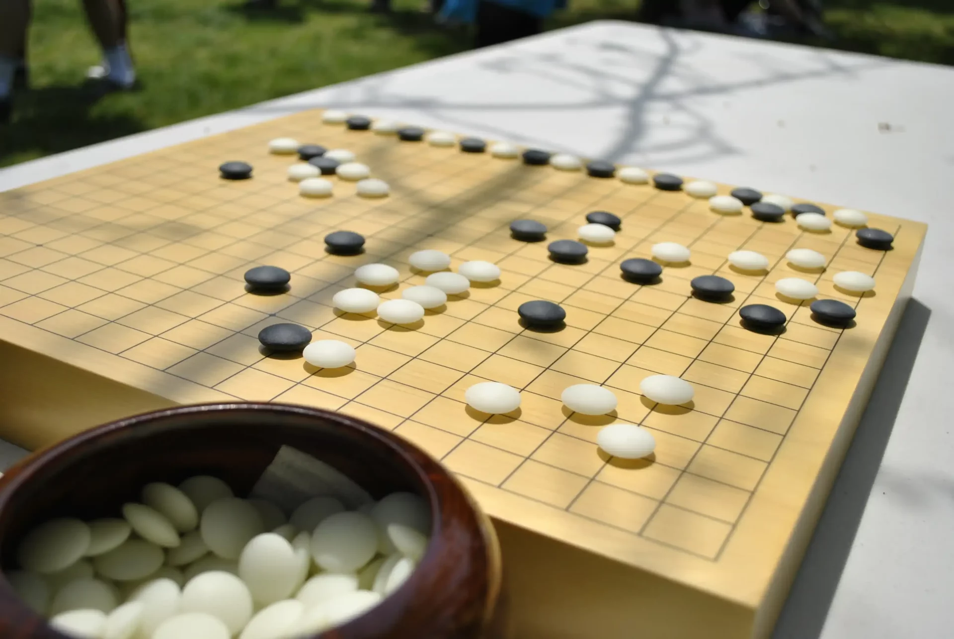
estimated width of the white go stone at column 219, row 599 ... 21 mm
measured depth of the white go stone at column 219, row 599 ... 424 mm
